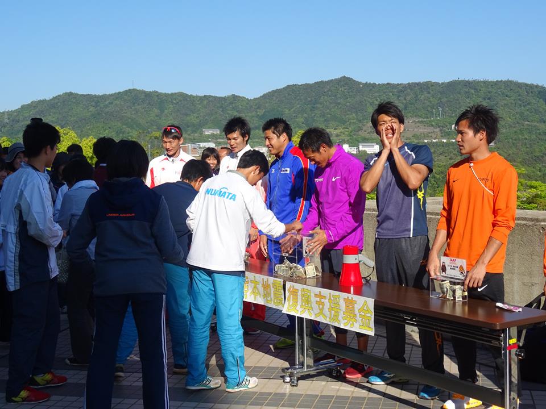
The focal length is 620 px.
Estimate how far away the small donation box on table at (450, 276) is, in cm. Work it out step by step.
Opposite edges: (448, 256), (448, 299)
Real span ~ 27.6 cm
Span in pixels = 299 - 256 = 43 px
Distance = focal length * real span / span in pixels = 620 * 27.6 / 43 = 398.0 cm
